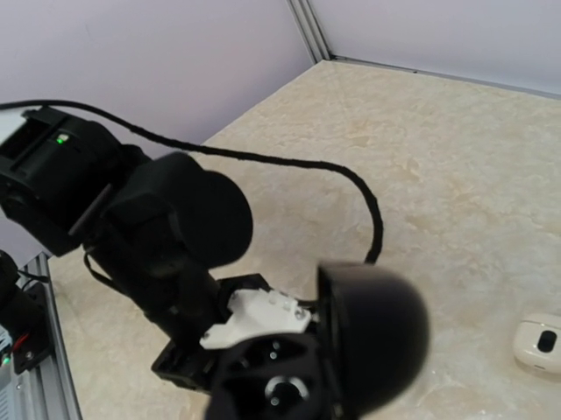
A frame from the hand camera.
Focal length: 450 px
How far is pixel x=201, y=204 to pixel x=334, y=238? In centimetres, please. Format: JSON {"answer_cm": 28.8}
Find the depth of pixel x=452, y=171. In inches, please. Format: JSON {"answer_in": 20.2}
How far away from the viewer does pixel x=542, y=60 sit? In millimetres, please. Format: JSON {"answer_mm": 547}
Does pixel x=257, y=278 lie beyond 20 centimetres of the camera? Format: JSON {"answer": true}
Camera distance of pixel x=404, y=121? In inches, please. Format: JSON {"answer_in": 25.1}
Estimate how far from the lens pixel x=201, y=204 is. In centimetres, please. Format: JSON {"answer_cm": 25.0}
